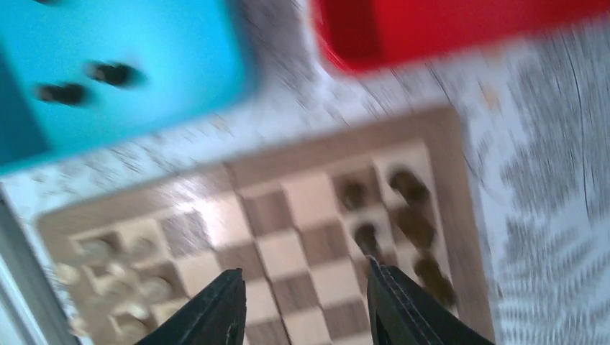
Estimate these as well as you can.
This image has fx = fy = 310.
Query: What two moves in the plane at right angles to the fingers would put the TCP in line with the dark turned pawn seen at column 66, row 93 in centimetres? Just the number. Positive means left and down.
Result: (15.9, -3.5)
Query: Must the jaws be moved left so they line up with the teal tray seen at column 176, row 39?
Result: Yes
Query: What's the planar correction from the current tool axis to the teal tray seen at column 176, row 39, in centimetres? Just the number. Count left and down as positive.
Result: (9.0, -6.6)
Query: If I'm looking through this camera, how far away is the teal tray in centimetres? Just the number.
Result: 20.0
